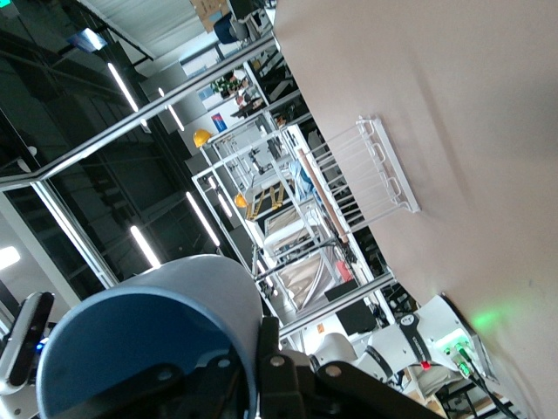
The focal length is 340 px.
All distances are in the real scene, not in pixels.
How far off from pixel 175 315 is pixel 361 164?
92.8 cm

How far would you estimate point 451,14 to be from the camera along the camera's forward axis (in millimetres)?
366

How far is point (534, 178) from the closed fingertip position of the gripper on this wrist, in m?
0.366

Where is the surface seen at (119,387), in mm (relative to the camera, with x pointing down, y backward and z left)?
(54, -103, 50)

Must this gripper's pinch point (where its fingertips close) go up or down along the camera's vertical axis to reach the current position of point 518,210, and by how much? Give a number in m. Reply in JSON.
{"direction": "up", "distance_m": 0.060}

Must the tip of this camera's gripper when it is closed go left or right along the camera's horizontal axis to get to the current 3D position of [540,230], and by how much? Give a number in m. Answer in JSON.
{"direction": "right", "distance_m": 0.322}

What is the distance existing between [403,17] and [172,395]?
516 mm

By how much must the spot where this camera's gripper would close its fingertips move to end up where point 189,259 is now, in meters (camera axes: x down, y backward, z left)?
(-0.036, 0.000, 0.034)

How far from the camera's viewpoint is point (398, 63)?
531 mm

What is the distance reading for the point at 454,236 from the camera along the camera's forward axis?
0.657m

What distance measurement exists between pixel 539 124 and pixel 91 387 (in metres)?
0.412

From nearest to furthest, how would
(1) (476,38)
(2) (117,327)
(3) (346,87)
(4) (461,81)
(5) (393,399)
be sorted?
1. (5) (393,399)
2. (2) (117,327)
3. (1) (476,38)
4. (4) (461,81)
5. (3) (346,87)

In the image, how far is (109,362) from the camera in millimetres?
158

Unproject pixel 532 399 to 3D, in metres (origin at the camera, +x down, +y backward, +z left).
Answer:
(0.391, -0.696, -0.521)

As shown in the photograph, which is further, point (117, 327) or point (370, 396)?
point (117, 327)

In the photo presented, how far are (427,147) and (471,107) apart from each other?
6.58 inches

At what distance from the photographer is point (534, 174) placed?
36.5 cm

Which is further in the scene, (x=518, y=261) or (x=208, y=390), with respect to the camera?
(x=518, y=261)

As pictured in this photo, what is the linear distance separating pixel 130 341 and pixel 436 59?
462mm

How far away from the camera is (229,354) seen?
0.402ft

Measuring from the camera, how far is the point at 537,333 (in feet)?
1.754

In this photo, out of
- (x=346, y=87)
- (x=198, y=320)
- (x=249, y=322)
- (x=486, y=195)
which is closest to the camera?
(x=249, y=322)

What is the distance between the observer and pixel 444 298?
93.4cm

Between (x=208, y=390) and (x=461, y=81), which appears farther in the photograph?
(x=461, y=81)

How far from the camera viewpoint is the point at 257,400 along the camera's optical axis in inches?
4.70

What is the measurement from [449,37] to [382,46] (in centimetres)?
18.5

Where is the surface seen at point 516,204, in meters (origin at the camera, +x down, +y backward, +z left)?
(-0.008, -0.421, -0.297)
